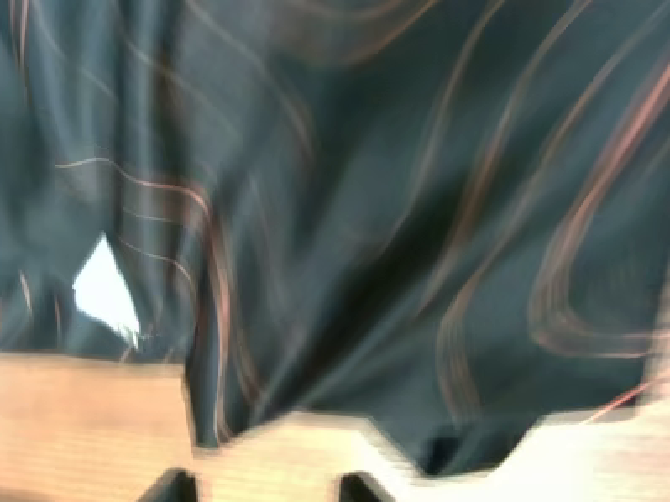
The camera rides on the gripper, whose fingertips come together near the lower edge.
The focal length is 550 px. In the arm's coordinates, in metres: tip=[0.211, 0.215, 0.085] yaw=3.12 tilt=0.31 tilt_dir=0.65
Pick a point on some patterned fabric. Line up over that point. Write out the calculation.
Patterned fabric: at (373, 177)
Where the gripper would land: (338, 253)
Gap right in the picture ≈ 0.007 m
Gap up in the picture ≈ 0.024 m
Picture right, in the arm's axes = (cos(yaw), sin(yaw)) = (cos(3.12), sin(3.12)) = (-1.000, 0.022)
Picture up, in the arm's axes = (-sin(yaw), cos(yaw)) = (-0.022, -1.000)
Move = gap right × picture right + gap up × picture up = 0.007 × (-1.000, 0.022) + 0.024 × (-0.022, -1.000) = (-0.008, -0.024) m
New position = tip + move = (0.211, 0.215) + (-0.008, -0.024) = (0.203, 0.191) m
Distance to move = √((-0.008)² + (-0.024)²) = 0.025 m
Already lined up (within 0.02 m)? 0.025 ≥ 0.02, so no
